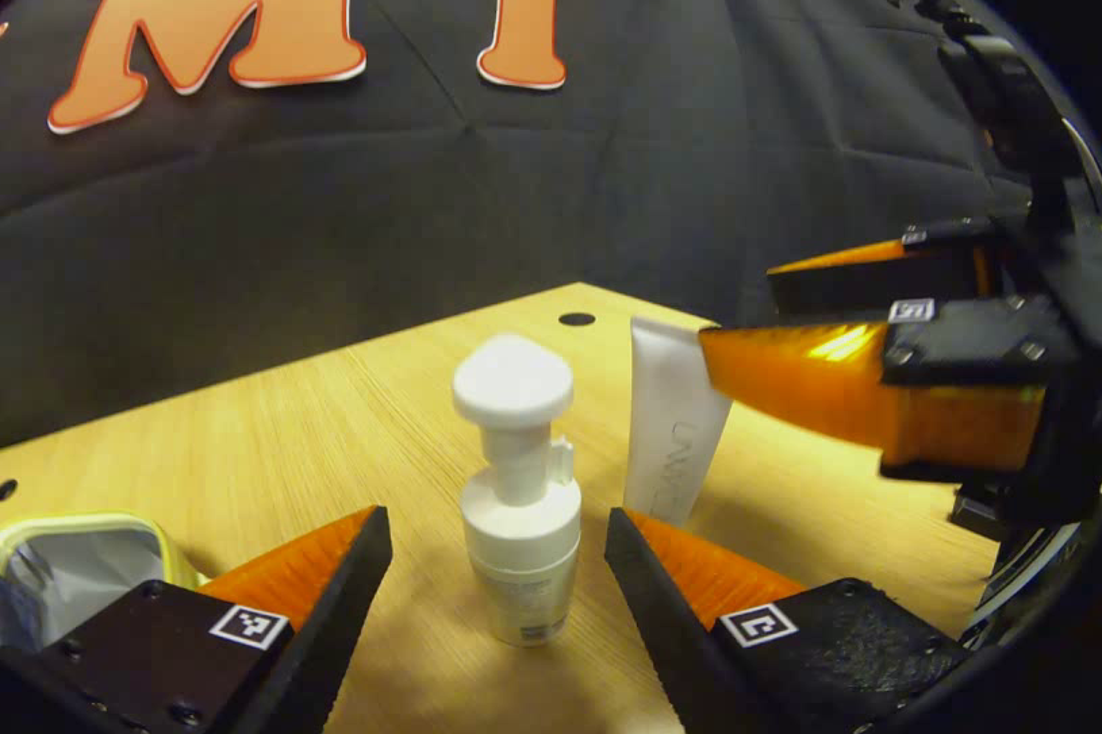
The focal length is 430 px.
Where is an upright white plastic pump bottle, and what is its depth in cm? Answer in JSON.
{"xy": [518, 484], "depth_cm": 12.9}
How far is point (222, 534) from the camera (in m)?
0.26
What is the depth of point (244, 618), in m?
0.06
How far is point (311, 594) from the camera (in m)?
0.09
